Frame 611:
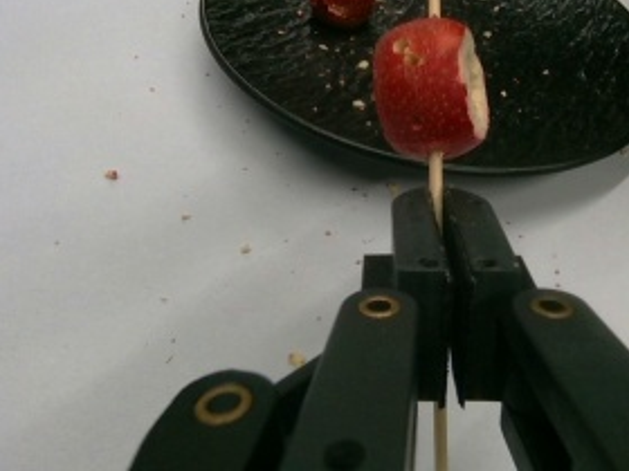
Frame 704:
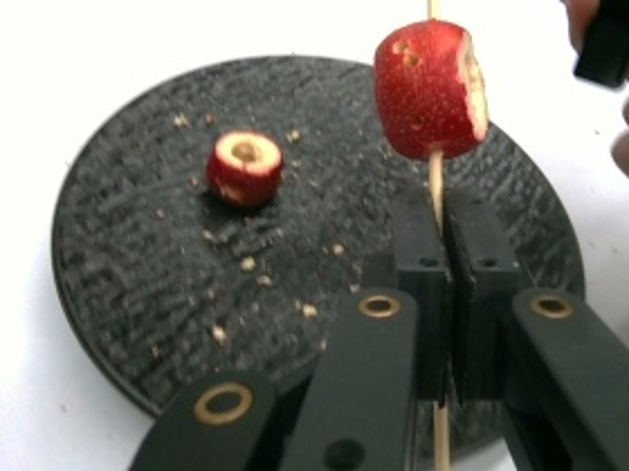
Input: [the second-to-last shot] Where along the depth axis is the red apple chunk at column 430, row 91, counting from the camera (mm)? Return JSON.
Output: {"result_mm": 86}
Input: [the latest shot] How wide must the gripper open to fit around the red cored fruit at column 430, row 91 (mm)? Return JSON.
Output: {"result_mm": 21}
